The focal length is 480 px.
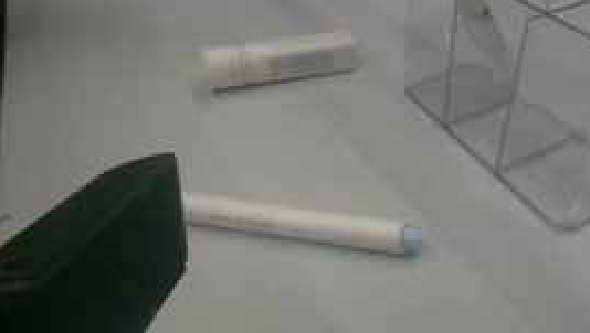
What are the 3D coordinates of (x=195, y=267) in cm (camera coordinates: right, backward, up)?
(-3.8, -19.9, -4.0)

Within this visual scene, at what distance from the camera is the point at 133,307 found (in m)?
0.07

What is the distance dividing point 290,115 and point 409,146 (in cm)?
6.9

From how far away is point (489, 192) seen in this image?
21.0 centimetres

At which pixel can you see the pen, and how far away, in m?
(301,226), 0.197 m

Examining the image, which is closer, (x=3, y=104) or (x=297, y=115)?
(x=297, y=115)

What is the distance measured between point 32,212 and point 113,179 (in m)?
0.18

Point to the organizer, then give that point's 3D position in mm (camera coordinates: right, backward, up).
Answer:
(566, 49), at (91, -149, 39)

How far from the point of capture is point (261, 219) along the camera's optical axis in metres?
0.20

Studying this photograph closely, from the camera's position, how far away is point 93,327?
0.07 metres

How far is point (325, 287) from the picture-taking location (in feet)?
0.61

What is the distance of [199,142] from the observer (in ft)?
0.85

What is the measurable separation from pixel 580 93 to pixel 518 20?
0.04m

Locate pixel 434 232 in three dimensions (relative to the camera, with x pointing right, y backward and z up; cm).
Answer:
(5.8, -19.7, -2.8)

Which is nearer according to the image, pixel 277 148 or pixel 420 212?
pixel 420 212

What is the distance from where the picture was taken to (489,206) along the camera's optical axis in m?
0.20

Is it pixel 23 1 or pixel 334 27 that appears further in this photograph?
pixel 23 1

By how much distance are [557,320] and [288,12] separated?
284 mm

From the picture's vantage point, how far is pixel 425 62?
237 mm
